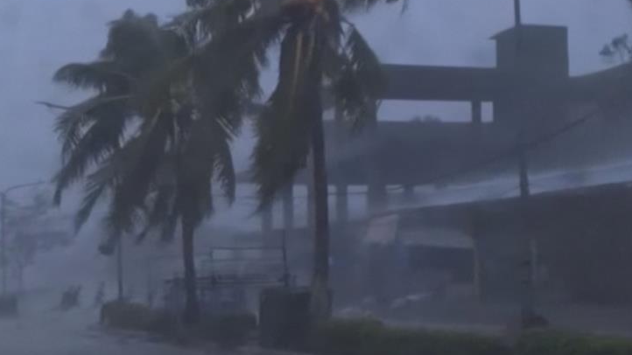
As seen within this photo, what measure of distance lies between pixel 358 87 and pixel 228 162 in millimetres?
7752

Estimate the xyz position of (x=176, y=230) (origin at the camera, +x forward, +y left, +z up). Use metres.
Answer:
(43.47, 4.12, -1.56)

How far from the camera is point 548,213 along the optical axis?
129ft

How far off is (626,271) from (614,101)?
638cm

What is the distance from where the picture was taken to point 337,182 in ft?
166

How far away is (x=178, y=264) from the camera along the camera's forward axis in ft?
179

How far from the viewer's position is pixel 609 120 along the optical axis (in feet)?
151

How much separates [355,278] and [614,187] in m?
17.7

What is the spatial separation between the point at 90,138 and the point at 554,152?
17212 millimetres

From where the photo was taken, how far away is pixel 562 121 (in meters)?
46.7

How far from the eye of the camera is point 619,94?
40271 millimetres

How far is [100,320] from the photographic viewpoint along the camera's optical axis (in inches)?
1942

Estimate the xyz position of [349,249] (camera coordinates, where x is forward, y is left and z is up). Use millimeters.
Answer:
(50147, -1152, -2469)

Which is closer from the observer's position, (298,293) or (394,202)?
(298,293)

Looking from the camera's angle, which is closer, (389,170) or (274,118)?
(274,118)

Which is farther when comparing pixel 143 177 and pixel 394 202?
pixel 394 202

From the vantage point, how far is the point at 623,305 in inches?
1458

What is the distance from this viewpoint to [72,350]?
32.8m

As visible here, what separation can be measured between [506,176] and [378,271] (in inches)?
231

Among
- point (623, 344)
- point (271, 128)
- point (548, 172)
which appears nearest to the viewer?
point (623, 344)

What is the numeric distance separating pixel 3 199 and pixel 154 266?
917cm

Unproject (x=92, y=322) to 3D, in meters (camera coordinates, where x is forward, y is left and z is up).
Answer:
(51.19, 7.77, -5.03)

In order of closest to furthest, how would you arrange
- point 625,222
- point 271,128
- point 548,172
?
point 271,128 < point 625,222 < point 548,172
